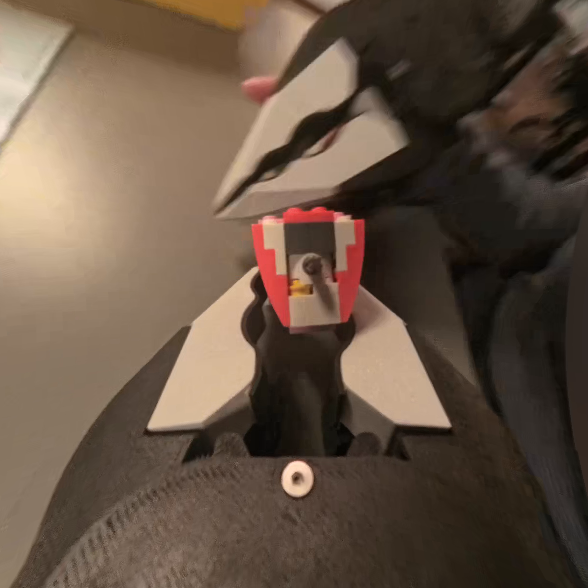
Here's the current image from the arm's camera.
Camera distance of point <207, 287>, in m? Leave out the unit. 0.154
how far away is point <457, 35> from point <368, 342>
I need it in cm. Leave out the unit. 15.6
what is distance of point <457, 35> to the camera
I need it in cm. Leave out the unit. 12.7
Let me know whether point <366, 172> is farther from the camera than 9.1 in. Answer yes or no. no
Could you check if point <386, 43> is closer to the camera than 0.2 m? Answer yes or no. yes
